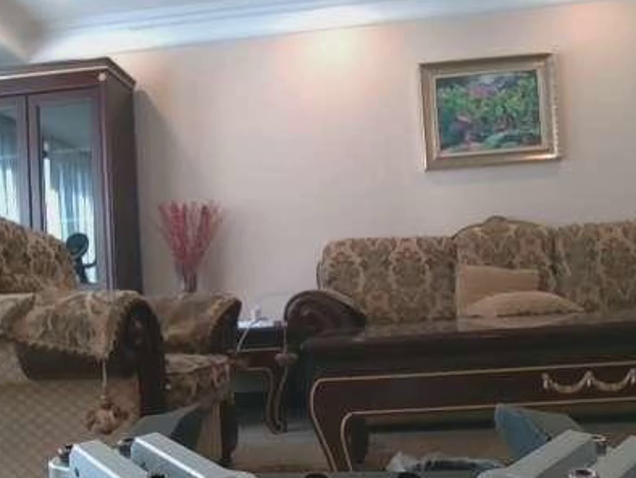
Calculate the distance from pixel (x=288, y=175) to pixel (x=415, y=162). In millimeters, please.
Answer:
788 mm.
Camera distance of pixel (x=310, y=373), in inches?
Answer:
67.1 in.
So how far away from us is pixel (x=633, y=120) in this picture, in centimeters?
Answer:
380.0 cm.
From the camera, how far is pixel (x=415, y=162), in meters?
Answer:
3.915 m.
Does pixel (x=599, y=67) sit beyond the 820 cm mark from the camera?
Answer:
No.
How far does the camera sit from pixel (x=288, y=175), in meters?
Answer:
3.987 m.
